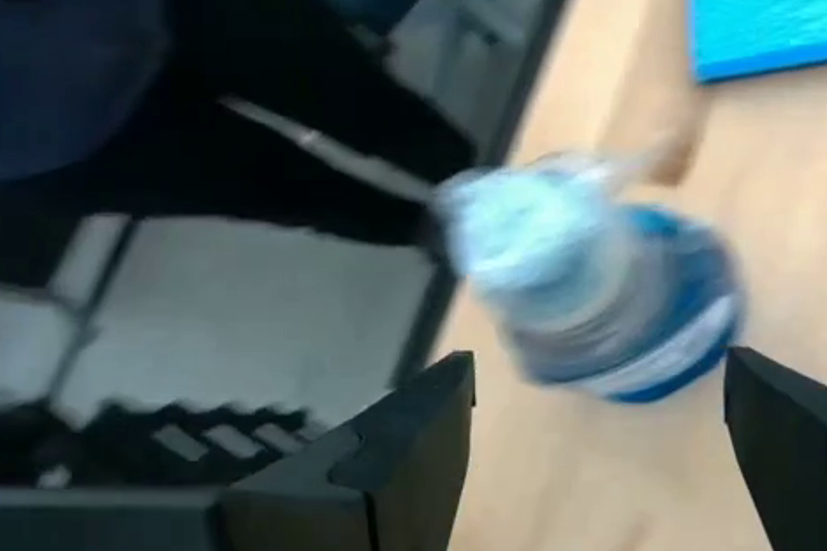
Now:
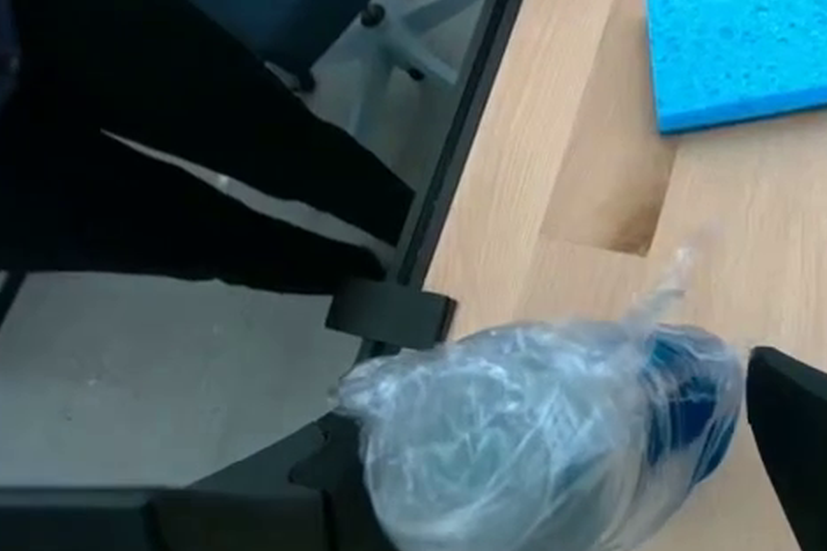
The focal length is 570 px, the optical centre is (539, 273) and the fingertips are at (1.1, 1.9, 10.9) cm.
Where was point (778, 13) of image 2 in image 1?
out of view
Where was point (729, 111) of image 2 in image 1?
[762, 61]
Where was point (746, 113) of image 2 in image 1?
[778, 63]
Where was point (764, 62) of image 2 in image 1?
[796, 16]
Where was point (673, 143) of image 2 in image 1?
[709, 91]
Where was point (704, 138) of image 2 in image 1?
[738, 86]
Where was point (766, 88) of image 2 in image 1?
[797, 39]
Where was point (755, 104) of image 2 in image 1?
[786, 55]
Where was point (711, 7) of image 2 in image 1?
out of view
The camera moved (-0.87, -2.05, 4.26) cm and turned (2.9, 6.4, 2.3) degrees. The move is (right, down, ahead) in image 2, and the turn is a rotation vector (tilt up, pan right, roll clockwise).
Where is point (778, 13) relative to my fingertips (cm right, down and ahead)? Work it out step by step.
In image 1: out of view, so can't triangulate
Depth ≈ 21.9 cm
Right of the camera ≈ 9.3 cm
Down from the camera ≈ -10.1 cm
Offset = (right, down, depth) − fingertips = (9.3, -10.1, 21.9) − (1.1, 1.9, 10.9) = (8.2, -12.0, 11.0) cm
Would closing now pinch that exact spot? no
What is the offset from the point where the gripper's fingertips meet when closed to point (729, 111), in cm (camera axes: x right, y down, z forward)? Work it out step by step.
In image 1: (762, 61)
Lens distortion: small
With the camera's turn undone = (762, 61) rotated by (-2.9, -6.4, -2.3) degrees = (681, 93)
Disparity in x = 681 − 729 = -48 px
Pixels from centre = 681 − 539 = 142 px
Depth = (focal length × move right − pixels from centre × move ahead) / disparity = (570 × (-0.87) − 142 × 4.26) / (-48) = (-495.9 − 604.92) / (-48) = -1100.82 / (-48) = 22.9 cm
Right of the camera = (x − centre x) × depth / focal length = (729 − 539) × 22.9 / 570 = 7.6 cm
Down from the camera = (y − centre y) × depth / focal length = (111 − 273) × 22.9 / 570 = -6.5 cm
Offset = (right, down, depth) − fingertips = (7.6, -6.5, 22.9) − (1.1, 1.9, 10.9) = (6.5, -8.4, 12.0) cm
Would closing now pinch that exact spot? no
